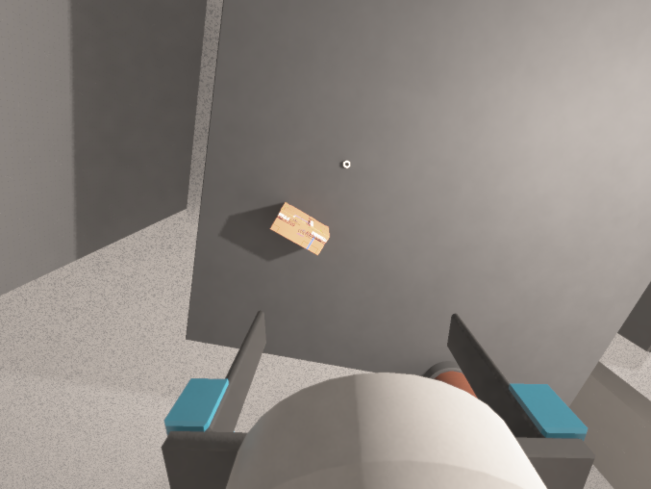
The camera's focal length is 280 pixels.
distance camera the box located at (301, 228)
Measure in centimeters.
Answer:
Roughly 40.5 centimetres
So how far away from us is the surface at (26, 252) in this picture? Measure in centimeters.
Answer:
Roughly 56.7 centimetres
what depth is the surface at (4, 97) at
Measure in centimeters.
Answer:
Roughly 46.3 centimetres
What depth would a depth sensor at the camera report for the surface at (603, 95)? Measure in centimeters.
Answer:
Roughly 40.1 centimetres
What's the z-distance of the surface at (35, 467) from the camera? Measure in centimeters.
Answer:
Roughly 176.4 centimetres
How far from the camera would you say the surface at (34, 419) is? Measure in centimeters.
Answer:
Roughly 164.0 centimetres
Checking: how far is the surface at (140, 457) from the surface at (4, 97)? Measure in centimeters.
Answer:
Roughly 208.1 centimetres
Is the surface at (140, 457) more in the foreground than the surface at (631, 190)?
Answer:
No
